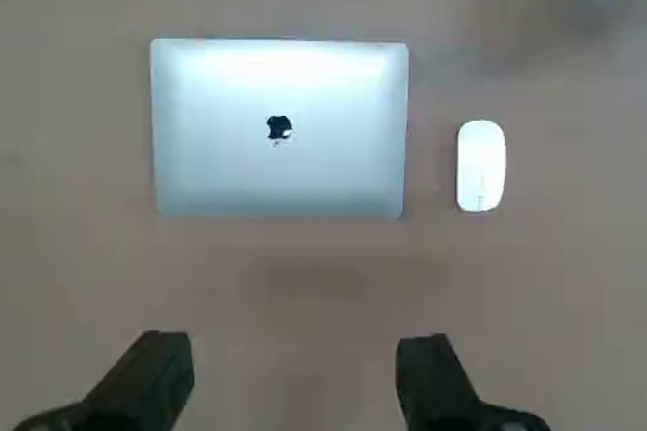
| distance from camera to the MacBook | 582 mm |
| camera-to-white mouse distance | 589 mm |
| the white mouse breadth | 62 mm |
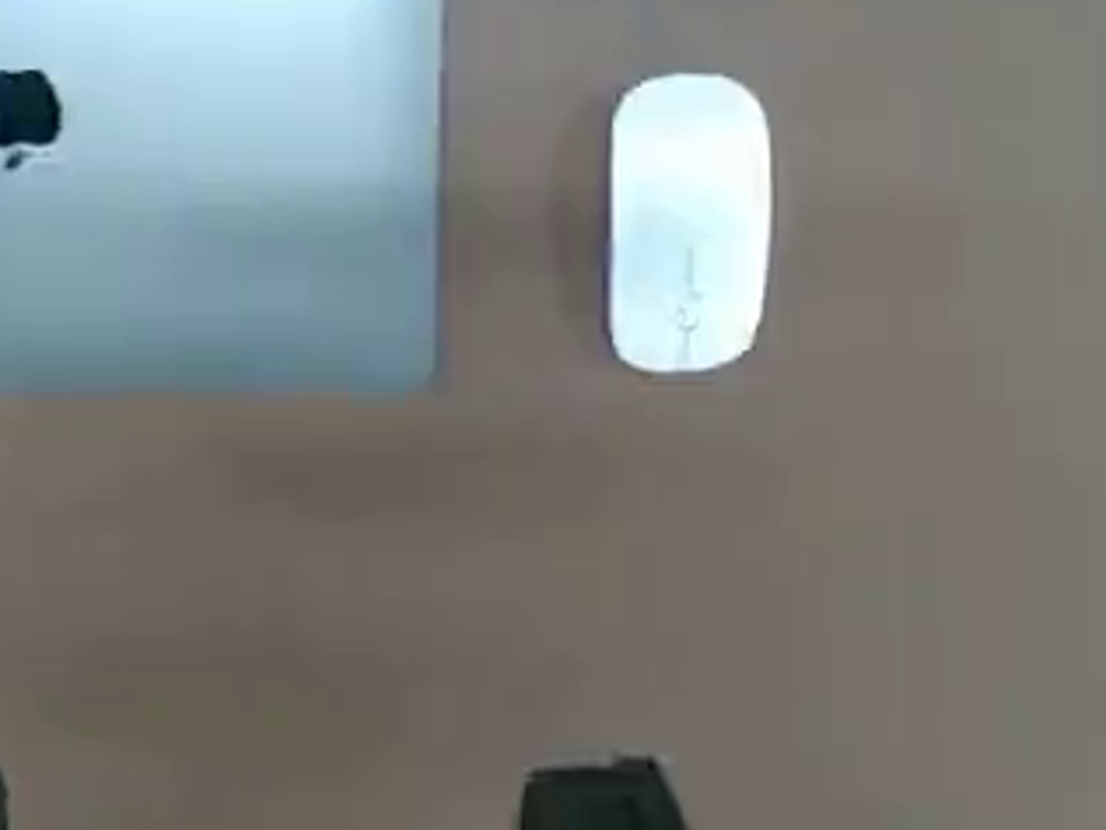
| distance from camera to the white mouse | 502 mm |
| camera-to-MacBook distance | 493 mm |
